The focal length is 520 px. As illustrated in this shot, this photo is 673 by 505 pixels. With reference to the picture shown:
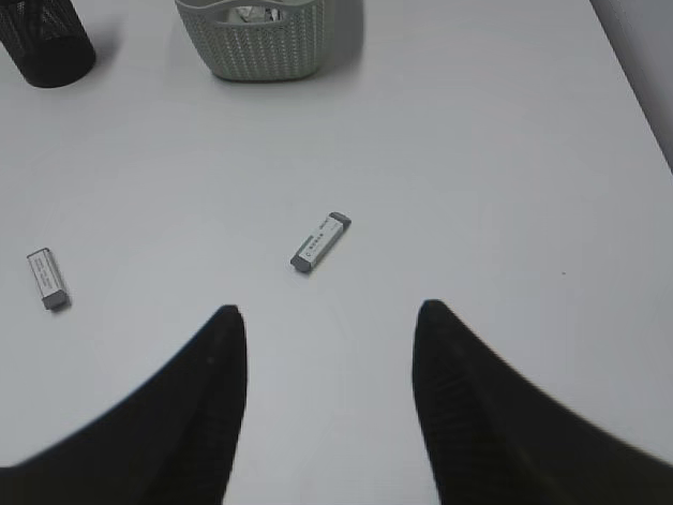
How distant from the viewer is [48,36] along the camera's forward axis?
0.504 m

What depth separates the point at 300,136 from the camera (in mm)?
487

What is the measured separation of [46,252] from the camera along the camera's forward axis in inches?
16.45

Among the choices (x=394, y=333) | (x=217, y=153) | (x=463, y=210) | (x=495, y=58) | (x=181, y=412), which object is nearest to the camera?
(x=181, y=412)

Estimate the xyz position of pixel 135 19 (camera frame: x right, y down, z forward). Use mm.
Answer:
(-231, -268, 601)

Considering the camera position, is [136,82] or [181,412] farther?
[136,82]

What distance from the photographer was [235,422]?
0.363 feet

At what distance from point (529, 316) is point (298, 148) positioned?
0.804ft

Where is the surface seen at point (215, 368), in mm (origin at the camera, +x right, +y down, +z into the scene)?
(-21, 20, 94)

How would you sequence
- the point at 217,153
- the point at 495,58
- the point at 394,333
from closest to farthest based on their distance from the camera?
the point at 394,333, the point at 217,153, the point at 495,58

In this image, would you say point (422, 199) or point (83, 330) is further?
point (422, 199)

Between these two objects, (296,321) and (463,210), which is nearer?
(296,321)

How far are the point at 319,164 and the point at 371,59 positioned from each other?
0.153 m

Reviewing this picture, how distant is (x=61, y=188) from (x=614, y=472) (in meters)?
0.495

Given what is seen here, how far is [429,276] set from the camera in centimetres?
40.0

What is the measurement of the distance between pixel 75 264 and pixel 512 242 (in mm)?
346

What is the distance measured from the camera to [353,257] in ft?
1.351

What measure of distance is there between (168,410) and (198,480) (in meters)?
0.014

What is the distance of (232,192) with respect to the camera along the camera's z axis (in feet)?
1.491

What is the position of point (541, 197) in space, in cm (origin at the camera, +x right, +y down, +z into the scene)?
(17.0, -4.5, 43.6)

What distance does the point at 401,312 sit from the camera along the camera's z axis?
1.261ft

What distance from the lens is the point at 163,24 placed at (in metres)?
0.593

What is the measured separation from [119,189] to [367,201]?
0.217 m
